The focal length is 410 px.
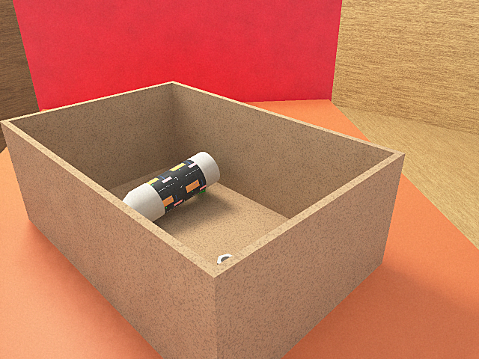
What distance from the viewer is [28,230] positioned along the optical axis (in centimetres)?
83.0

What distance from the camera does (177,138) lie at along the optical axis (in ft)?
3.483

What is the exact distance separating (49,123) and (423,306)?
0.762 metres

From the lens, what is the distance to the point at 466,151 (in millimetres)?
3438

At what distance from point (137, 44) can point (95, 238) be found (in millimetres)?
1010

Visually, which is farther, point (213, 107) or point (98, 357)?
point (213, 107)

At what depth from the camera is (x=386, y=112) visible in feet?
13.750

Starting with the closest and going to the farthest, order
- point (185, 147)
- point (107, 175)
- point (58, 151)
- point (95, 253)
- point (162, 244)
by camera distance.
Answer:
point (162, 244) < point (95, 253) < point (58, 151) < point (107, 175) < point (185, 147)

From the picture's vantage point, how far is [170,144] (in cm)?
105.8

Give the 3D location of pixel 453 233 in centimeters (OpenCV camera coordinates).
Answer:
(43.1, 10.9, 82.1)

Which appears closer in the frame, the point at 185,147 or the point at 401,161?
the point at 401,161

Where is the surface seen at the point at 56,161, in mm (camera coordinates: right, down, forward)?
(-274, -28, 612)

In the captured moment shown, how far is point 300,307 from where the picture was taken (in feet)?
1.816

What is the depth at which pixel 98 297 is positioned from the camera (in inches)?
26.27

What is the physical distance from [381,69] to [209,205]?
3.662 meters

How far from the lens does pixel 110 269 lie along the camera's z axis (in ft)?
1.961

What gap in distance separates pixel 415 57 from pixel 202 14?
305.9 cm

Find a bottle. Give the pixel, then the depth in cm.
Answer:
(174,186), 82.8 cm
